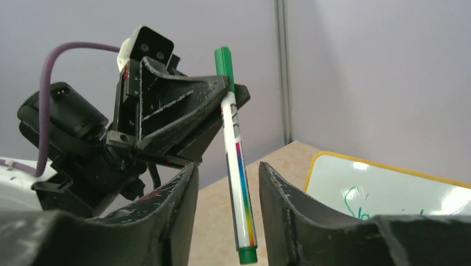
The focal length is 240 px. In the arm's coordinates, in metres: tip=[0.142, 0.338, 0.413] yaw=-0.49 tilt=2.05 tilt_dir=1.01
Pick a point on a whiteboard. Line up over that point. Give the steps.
Whiteboard: at (365, 188)
Spot straight below the gripper: (229, 167)
Gap right in the image ≈ 0.193 m
Gap up in the image ≈ 0.190 m (measured in the arm's xy plane; from this camera angle, the point appears below the landing spot)
Image right, in the arm's axes = (cos(yaw), sin(yaw)) = (cos(-0.49), sin(-0.49)) = (0.882, -0.471)
Image up, in the arm's axes = (-sin(yaw), cos(yaw)) = (0.471, 0.882)
Move = gap right × image right + gap up × image up = 0.193 × (0.882, -0.471) + 0.190 × (0.471, 0.882) = (0.260, 0.077) m
Target = tip + move = (0.142, 0.338) + (0.260, 0.077) = (0.402, 0.415) m
Length of the move = √(0.260² + 0.077²) = 0.271 m
Lined up already (within 0.02 m)? 0.271 ≥ 0.02, so no
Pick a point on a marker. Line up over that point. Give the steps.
Marker: at (242, 216)
Spot straight below the gripper: (229, 167)
Gap right in the image ≈ 0.006 m
Gap up in the image ≈ -0.033 m
Image right, in the arm's axes = (cos(yaw), sin(yaw)) = (cos(-0.49), sin(-0.49)) = (0.882, -0.471)
Image up, in the arm's axes = (-sin(yaw), cos(yaw)) = (0.471, 0.882)
Move = gap right × image right + gap up × image up = 0.006 × (0.882, -0.471) + (-0.033) × (0.471, 0.882) = (-0.010, -0.032) m
Target = tip + move = (0.142, 0.338) + (-0.010, -0.032) = (0.132, 0.306) m
Length of the move = √((-0.010)² + (-0.032)²) = 0.034 m
Lined up already (within 0.02 m)? 0.034 ≥ 0.02, so no
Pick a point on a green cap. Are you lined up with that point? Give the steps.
Green cap: at (247, 252)
Spot straight below the gripper: (229, 167)
Gap right in the image ≈ 0.007 m
Gap up in the image ≈ -0.045 m
Image right, in the arm's axes = (cos(yaw), sin(yaw)) = (cos(-0.49), sin(-0.49)) = (0.882, -0.471)
Image up, in the arm's axes = (-sin(yaw), cos(yaw)) = (0.471, 0.882)
Move = gap right × image right + gap up × image up = 0.007 × (0.882, -0.471) + (-0.045) × (0.471, 0.882) = (-0.015, -0.043) m
Target = tip + move = (0.142, 0.338) + (-0.015, -0.043) = (0.127, 0.295) m
Length of the move = √((-0.015)² + (-0.043)²) = 0.046 m
Lined up (within 0.02 m)? 0.046 ≥ 0.02, so no
